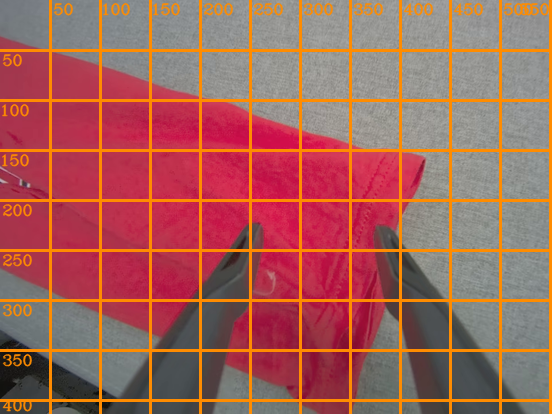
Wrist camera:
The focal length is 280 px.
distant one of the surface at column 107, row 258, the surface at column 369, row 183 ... surface at column 107, row 258
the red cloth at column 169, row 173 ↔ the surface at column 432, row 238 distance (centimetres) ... 15.1
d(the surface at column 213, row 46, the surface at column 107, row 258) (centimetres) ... 15.8
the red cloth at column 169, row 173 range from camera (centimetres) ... 16.9
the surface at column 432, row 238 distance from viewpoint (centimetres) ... 14.2
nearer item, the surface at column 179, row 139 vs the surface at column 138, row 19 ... surface at column 179, row 139
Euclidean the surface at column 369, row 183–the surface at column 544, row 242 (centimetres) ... 9.9
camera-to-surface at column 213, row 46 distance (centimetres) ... 20.4
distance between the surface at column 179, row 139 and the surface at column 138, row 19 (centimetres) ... 12.8
